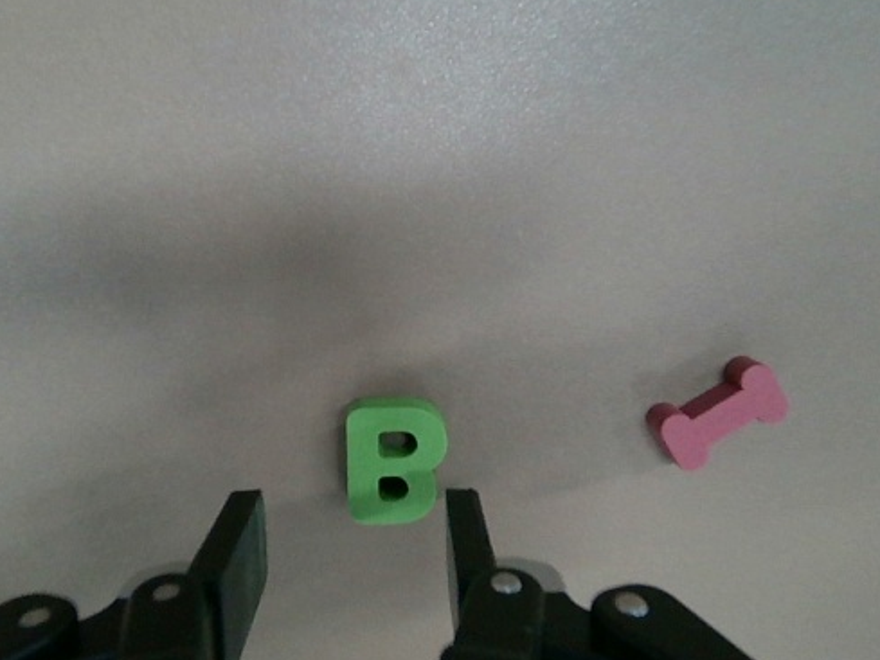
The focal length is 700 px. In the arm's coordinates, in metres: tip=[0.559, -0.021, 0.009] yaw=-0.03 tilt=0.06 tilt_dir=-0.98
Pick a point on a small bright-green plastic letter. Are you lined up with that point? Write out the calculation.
Small bright-green plastic letter: pixel (398, 437)
Spot straight below the gripper: (354, 508)
Error right in the image ≈ 0.012 m
Error up in the image ≈ 0.015 m
Image right, in the arm's axes = (cos(yaw), sin(yaw)) = (cos(-0.03), sin(-0.03)) = (1.000, -0.030)
Image up, in the arm's axes = (-sin(yaw), cos(yaw)) = (0.030, 1.000)
Move = error right · image right + error up · image up = 0.012 · (1.000, -0.030) + 0.015 · (0.030, 1.000) = (0.012, 0.015) m
Goal = tip + move = (0.559, -0.021) + (0.012, 0.015) = (0.571, -0.006) m
Distance to move = √(0.012² + 0.015²) = 0.019 m
Lined up (within 0.02 m)? 0.019 < 0.02, so yes
